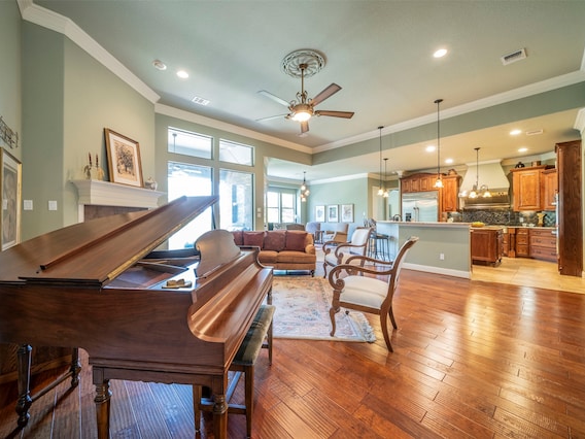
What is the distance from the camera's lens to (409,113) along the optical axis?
4755 millimetres

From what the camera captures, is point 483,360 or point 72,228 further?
point 483,360

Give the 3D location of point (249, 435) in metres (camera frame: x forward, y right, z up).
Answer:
(1.31, -0.23, -1.19)

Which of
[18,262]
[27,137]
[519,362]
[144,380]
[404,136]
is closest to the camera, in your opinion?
[144,380]

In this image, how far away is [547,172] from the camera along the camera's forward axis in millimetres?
5985

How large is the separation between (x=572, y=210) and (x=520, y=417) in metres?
4.92

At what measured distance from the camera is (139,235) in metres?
1.32

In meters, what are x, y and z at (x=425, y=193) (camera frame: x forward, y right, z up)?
(7.81, 4.43, 0.87)

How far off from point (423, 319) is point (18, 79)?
5093 mm

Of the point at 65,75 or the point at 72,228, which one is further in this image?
the point at 65,75

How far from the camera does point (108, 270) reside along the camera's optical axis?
1.03 metres

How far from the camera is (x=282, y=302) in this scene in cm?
333

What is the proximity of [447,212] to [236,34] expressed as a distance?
7.71m

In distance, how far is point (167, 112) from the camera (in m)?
4.73

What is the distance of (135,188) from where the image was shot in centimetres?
366

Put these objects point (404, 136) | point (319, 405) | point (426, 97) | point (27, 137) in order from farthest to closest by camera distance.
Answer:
point (404, 136), point (426, 97), point (27, 137), point (319, 405)

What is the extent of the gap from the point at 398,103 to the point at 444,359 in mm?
4113

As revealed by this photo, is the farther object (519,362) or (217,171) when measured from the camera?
(217,171)

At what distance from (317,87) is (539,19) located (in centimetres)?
259

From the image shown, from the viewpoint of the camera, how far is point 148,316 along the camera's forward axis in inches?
37.5

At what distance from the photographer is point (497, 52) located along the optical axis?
2.97 metres

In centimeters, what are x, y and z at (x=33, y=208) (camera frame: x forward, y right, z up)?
(265, -285, 12)

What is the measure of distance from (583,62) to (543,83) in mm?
499
